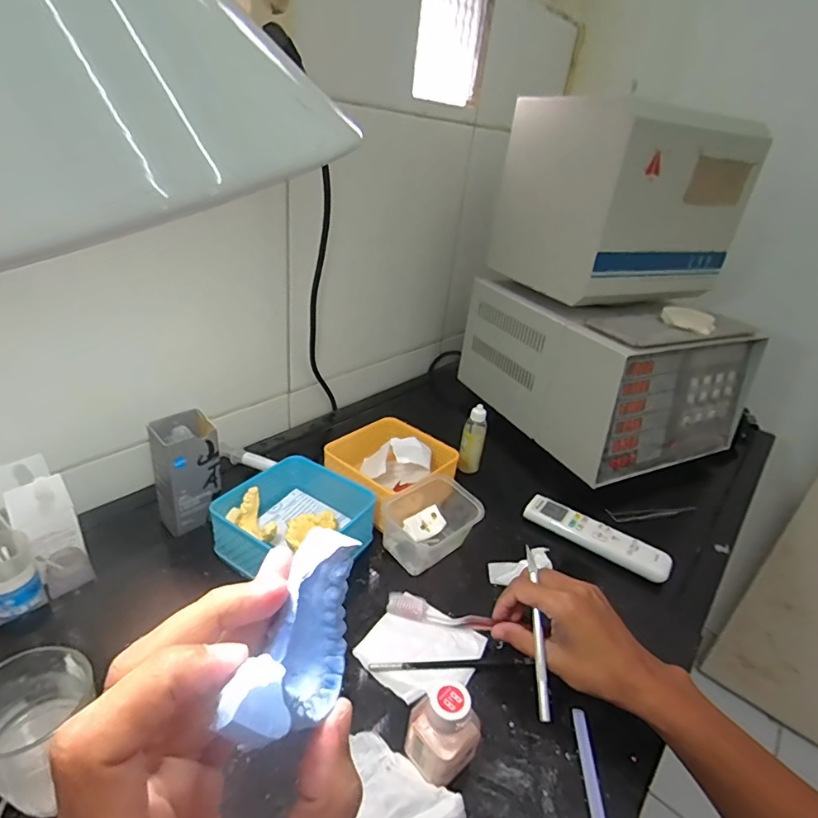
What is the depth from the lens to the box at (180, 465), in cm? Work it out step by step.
Edge pixels: (179, 412), (196, 528)
True span across the view: about 13.2 cm
Span in pixels = sqrt((196 - 179)^2 + (528 - 412)^2) = 117 px
Focal length: about 490 px
Depth = focal length * true span / span in pixels = 490 * 13.2 / 117 = 55.3 cm
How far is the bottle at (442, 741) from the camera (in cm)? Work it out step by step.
Edge pixels: (442, 684), (442, 786)
True span across the view: about 7.4 cm
Span in pixels = 786 - 684 = 102 px
Depth = focal length * true span / span in pixels = 490 * 7.4 / 102 = 35.5 cm
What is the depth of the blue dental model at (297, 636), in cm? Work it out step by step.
Edge pixels: (358, 540), (247, 749)
True span across the view: about 7.7 cm
Span in pixels = sqrt((358 - 247)^2 + (749 - 540)^2) = 237 px
Depth = focal length * true span / span in pixels = 490 * 7.7 / 237 = 15.9 cm
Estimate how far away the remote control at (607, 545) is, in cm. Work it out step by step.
Edge pixels: (528, 503), (671, 573)
True span across the view: about 20.5 cm
Span in pixels = sqrt((671 - 528)^2 + (573 - 503)^2) = 159 px
Depth = focal length * true span / span in pixels = 490 * 20.5 / 159 = 63.2 cm
